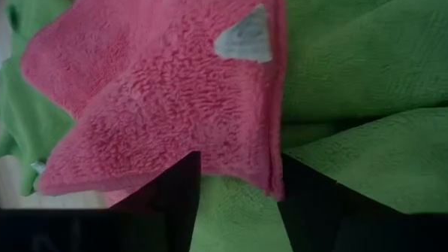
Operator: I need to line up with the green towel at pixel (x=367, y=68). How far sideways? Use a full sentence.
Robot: To line the gripper up with the green towel at pixel (x=367, y=68), it needs to move 5.1 cm to the right.
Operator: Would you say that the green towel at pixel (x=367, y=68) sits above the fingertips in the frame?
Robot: Yes.
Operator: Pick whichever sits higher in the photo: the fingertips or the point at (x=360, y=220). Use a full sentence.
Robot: The fingertips are higher in the photo.
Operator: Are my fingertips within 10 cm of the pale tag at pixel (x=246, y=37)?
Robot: Yes
